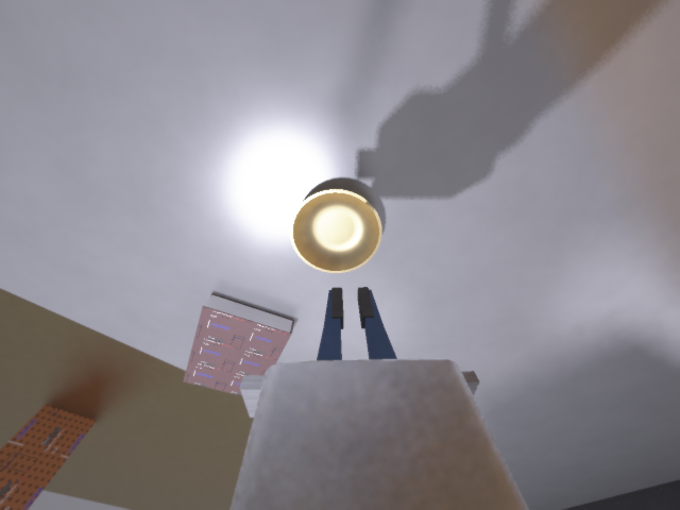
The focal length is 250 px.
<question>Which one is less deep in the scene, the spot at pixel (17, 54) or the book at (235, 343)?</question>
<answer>The spot at pixel (17, 54).</answer>
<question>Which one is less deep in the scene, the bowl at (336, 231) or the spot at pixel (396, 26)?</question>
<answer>The spot at pixel (396, 26).</answer>
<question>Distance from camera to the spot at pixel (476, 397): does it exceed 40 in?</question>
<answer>No.</answer>
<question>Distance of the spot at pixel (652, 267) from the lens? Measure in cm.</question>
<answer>31.8 cm.</answer>
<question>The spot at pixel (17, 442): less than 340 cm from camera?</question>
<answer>Yes.</answer>
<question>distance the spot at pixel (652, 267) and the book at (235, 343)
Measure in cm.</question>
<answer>55.7 cm.</answer>
